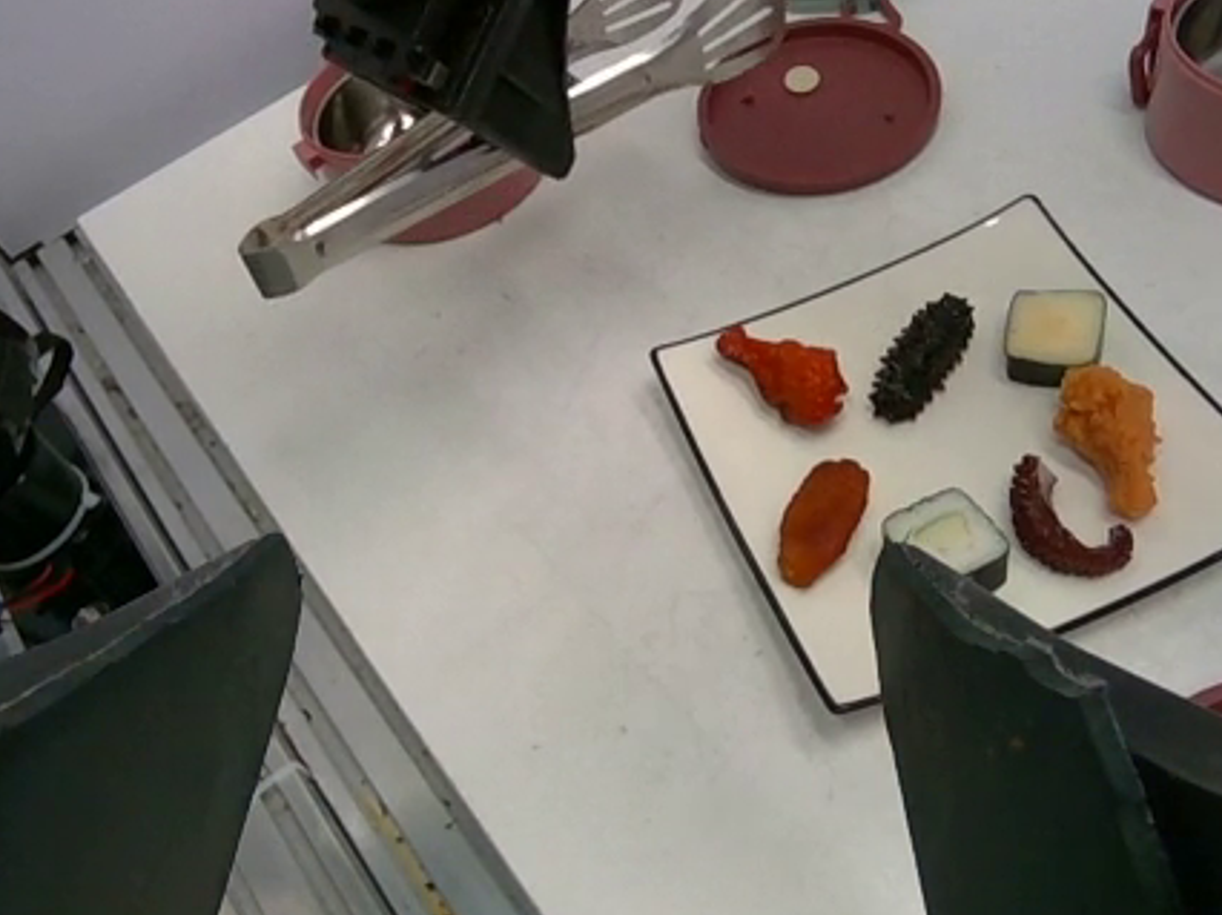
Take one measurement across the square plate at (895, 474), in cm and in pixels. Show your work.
Actual span ≈ 21.5 cm
Opposite edges: (739, 540), (1173, 360)
Apparent span = √((1173 - 739)² + (540 - 360)²) = 470 px
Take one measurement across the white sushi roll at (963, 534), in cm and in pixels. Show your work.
Actual span ≈ 4.3 cm
Opposite edges: (910, 508), (1007, 556)
Apparent span = √((1007 - 910)² + (556 - 508)²) = 108 px
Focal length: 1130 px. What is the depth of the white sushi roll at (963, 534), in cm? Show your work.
Depth = focal length · actual span / apparent span = 1130 · 4.3 / 108 = 45.0 cm
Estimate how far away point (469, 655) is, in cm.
50.8
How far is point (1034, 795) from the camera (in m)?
0.091
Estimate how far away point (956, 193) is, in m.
0.622
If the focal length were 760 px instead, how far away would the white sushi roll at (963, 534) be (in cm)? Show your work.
Depth = focal length · actual span / apparent span = 760 · 4.3 / 108 = 30.3 cm
